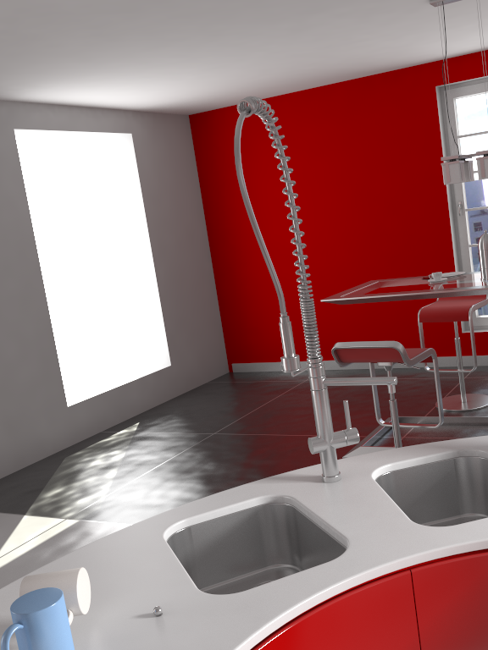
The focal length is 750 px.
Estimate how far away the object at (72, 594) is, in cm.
130.5
